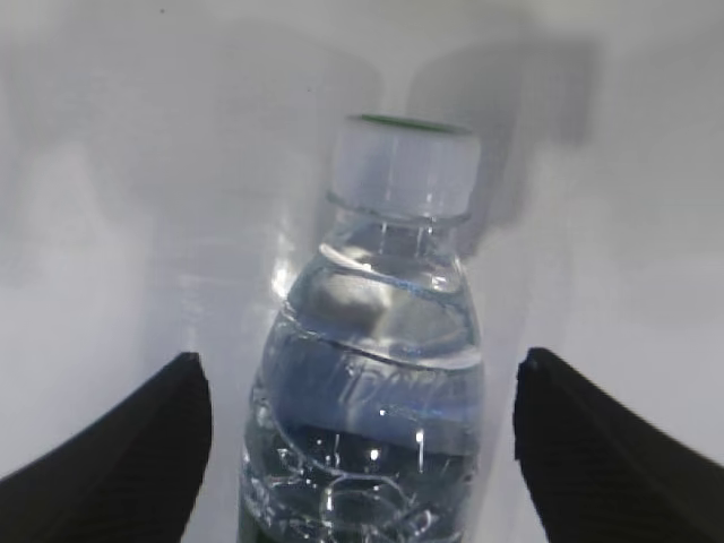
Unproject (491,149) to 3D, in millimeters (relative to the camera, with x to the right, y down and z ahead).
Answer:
(35, -28, 154)

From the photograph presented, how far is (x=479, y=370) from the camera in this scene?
17.0 cm

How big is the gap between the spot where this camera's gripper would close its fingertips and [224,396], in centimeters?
7.5

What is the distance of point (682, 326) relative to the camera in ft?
0.556

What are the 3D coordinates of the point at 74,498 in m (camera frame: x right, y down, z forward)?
(-0.035, 0.030, 0.068)

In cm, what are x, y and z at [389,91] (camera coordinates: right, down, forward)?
(0.7, -4.3, 14.9)

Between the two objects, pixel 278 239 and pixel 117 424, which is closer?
pixel 117 424

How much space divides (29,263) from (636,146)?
6.94 inches

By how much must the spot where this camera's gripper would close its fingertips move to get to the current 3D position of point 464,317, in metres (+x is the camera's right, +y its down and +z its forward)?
(0.030, -0.006, 0.041)

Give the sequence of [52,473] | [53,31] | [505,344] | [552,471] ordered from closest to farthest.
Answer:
[52,473] < [552,471] < [53,31] < [505,344]

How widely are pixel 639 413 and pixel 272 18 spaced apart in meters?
0.162

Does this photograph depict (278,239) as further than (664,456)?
Yes

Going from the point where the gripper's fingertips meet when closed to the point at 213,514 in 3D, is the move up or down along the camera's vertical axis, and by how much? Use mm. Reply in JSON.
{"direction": "down", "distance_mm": 66}

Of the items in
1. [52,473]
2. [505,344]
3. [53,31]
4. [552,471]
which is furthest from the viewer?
[505,344]

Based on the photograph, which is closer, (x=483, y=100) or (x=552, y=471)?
(x=552, y=471)

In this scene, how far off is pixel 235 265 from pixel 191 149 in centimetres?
3.5

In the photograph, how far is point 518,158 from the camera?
0.506ft

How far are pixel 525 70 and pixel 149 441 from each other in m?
0.124

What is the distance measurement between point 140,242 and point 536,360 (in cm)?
11.5

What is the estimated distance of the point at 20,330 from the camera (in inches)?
6.76

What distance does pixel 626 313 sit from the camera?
16.9cm

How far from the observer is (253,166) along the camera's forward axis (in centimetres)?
15.5

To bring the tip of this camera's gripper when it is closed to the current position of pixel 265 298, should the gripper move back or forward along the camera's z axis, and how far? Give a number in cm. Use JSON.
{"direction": "forward", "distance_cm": 4.7}

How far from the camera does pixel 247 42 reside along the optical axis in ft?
0.478

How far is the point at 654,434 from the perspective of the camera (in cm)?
8.4

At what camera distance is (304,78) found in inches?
5.83

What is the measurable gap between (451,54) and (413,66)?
0.41 inches
